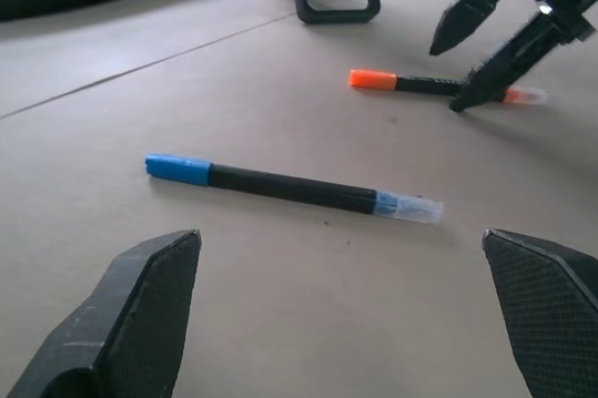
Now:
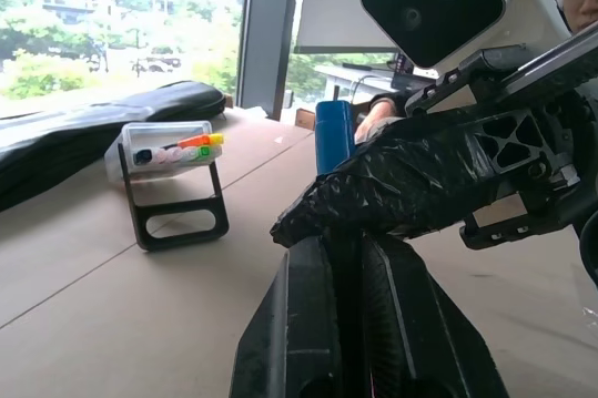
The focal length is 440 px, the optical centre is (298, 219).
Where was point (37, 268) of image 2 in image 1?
[210, 23]
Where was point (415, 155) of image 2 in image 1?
moved
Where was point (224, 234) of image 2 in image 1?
[375, 15]
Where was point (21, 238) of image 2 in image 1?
[194, 4]
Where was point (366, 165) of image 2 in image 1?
moved
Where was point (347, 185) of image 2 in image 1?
moved
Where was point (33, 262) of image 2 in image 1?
[206, 19]
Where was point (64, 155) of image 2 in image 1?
out of view
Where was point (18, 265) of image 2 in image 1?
[195, 19]
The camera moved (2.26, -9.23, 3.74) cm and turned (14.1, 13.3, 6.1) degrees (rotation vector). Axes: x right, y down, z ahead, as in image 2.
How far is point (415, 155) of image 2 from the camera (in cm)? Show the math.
Same point in image 1: it moved, so can't triangulate
Estimated depth ~ 10.1 cm
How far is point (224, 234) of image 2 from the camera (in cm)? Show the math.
Same point in image 1: (375, 15)
Lens distortion: small
Without the rotation = (375, 15) rotated by (-14.1, -13.3, -6.1) degrees = (255, 135)
Disparity in y = 135 - 234 = -99 px
Pixels from centre = 135 - 219 = -84 px
Depth = (focal length * move down - pixels from centre * move ahead) / disparity = (440 * (-9.23) - (-84) * 3.74) / (-99) = (-4061.2 - (-314.16)) / (-99) = -3747.04 / (-99) = 37.8 cm
